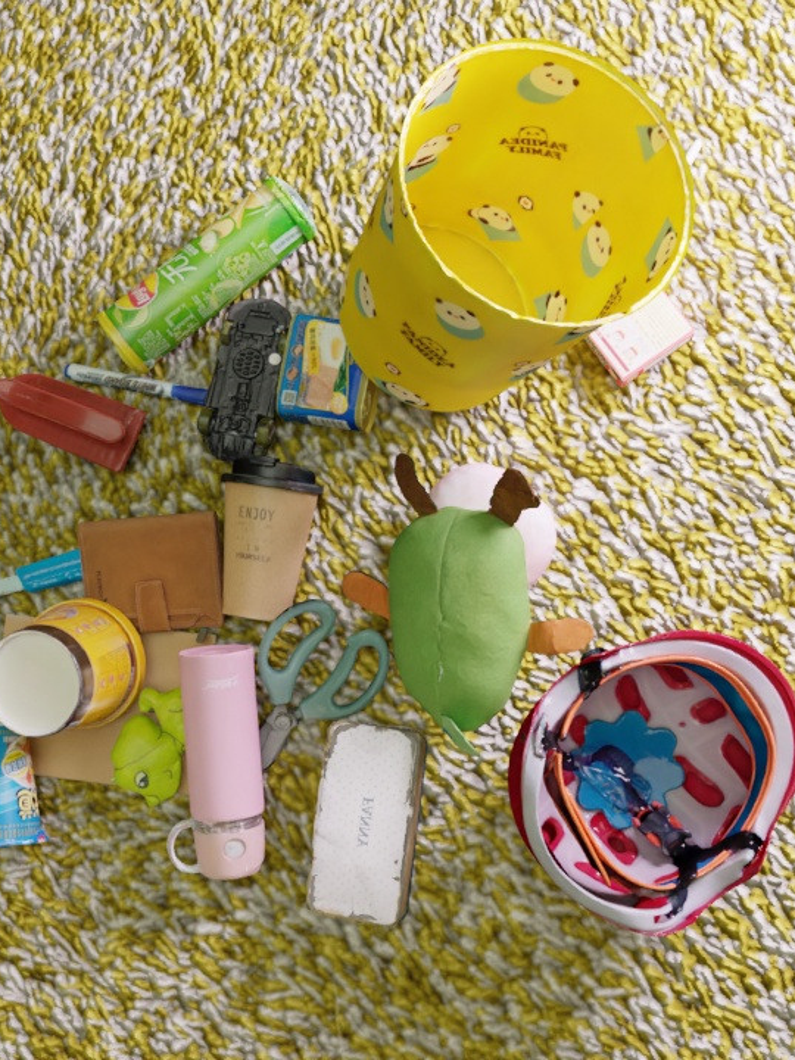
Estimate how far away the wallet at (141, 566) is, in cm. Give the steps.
Edge pixels: (82, 572), (221, 572)
Actual size parallel to the image plane ≈ 12.7 cm
Apparent size = 221 - 82 = 139 px
Focal length ≈ 1350 px
Depth = focal length * actual size / apparent size = 1350 * 12.7 / 139 = 123.3 cm
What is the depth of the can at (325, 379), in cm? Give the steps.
Edge pixels: (325, 317), (326, 427)
Actual size parallel to the image plane ≈ 10.0 cm
Apparent size = sqrt((326 - 325)^2 + (427 - 317)^2) = 110 px
Depth = focal length * actual size / apparent size = 1350 * 10.0 / 110 = 122.7 cm
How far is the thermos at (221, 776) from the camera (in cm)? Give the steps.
Edge pixels: (216, 644), (215, 880)
Actual size parallel to the image plane ≈ 20.5 cm
Apparent size = sqrt((216 - 215)^2 + (880 - 644)^2) = 236 px
Depth = focal length * actual size / apparent size = 1350 * 20.5 / 236 = 117.3 cm
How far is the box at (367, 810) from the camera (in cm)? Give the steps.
Edge pixels: (377, 724), (355, 919)
Actual size parallel to the image plane ≈ 16.9 cm
Apparent size = sqrt((377 - 355)^2 + (919 - 724)^2) = 196 px
Depth = focal length * actual size / apparent size = 1350 * 16.9 / 196 = 116.4 cm
